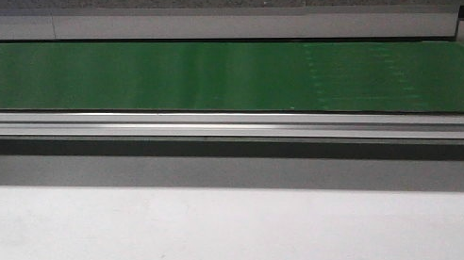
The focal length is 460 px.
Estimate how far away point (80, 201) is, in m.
0.367
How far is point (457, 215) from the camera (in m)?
0.343
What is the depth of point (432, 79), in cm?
40.0
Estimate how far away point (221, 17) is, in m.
0.688
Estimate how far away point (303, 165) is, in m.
0.403
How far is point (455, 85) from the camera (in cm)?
38.5
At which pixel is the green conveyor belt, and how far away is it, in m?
(414, 76), 0.404 m
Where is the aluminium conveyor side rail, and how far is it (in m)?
(170, 125), 0.367 m
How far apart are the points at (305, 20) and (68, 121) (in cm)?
40.8
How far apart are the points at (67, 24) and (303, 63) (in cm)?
41.6
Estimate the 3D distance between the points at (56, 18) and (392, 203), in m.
0.549
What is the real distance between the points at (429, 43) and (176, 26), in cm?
36.5
